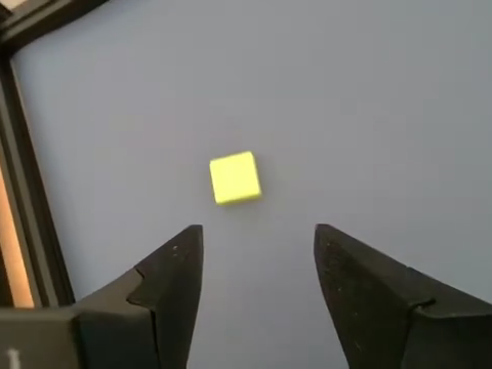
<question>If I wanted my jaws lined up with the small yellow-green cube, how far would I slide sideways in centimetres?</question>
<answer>0.5 centimetres to the left</answer>
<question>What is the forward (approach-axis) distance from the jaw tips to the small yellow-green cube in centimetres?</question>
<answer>12.3 centimetres</answer>
